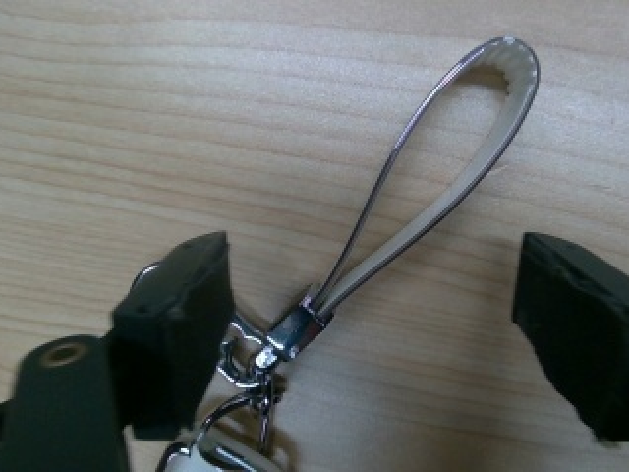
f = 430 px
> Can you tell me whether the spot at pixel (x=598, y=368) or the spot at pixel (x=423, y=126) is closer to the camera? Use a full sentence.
In the depth comparison of the spot at pixel (x=598, y=368) and the spot at pixel (x=423, y=126), the closer one is the spot at pixel (x=598, y=368).
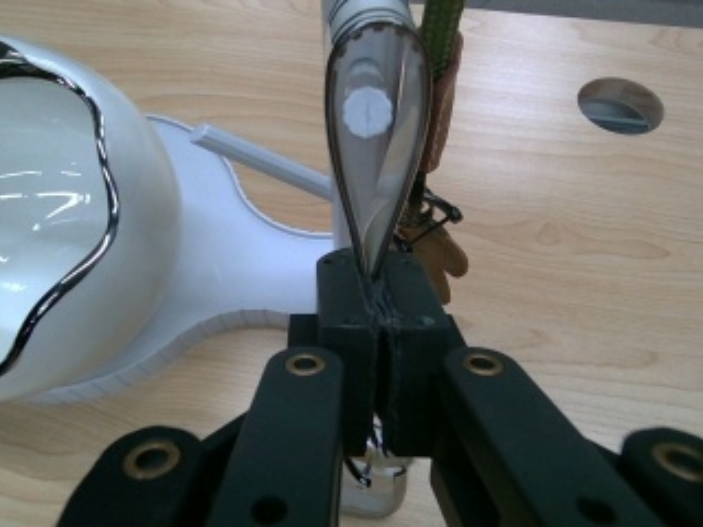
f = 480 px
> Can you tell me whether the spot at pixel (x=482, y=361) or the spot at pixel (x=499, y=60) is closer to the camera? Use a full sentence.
In the depth comparison of the spot at pixel (x=482, y=361) and the spot at pixel (x=499, y=60), the closer one is the spot at pixel (x=482, y=361).
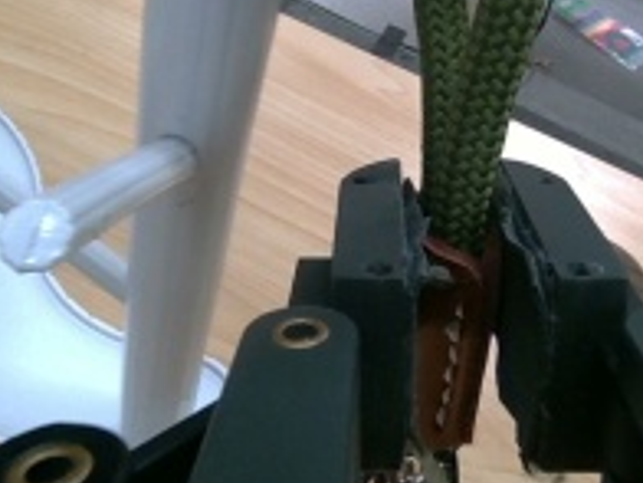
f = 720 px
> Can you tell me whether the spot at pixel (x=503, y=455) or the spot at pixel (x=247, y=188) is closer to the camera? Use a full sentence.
In the depth comparison of the spot at pixel (x=503, y=455) and the spot at pixel (x=247, y=188), the closer one is the spot at pixel (x=503, y=455).
